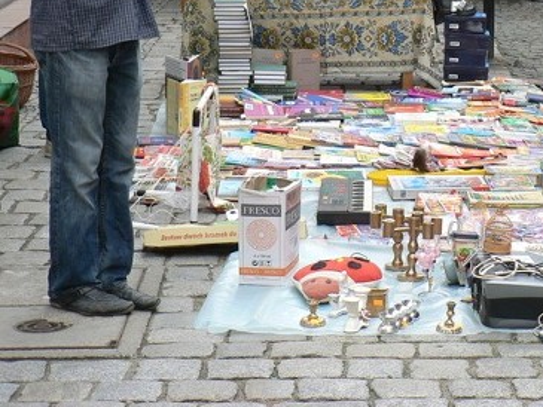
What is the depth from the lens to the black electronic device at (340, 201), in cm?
715.6
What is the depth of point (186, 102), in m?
8.305
